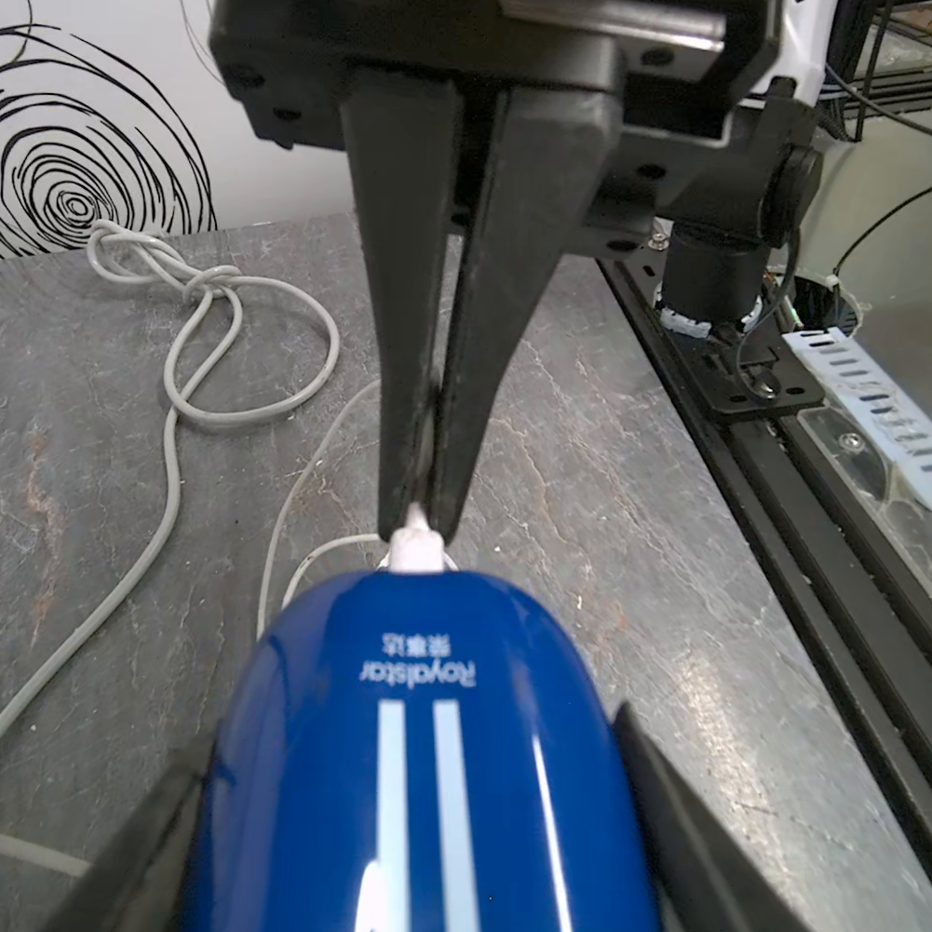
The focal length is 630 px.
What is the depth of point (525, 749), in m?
0.072
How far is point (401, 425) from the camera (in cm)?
11.6
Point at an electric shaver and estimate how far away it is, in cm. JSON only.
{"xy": [427, 806], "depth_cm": 6.7}
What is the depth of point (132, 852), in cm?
6.9
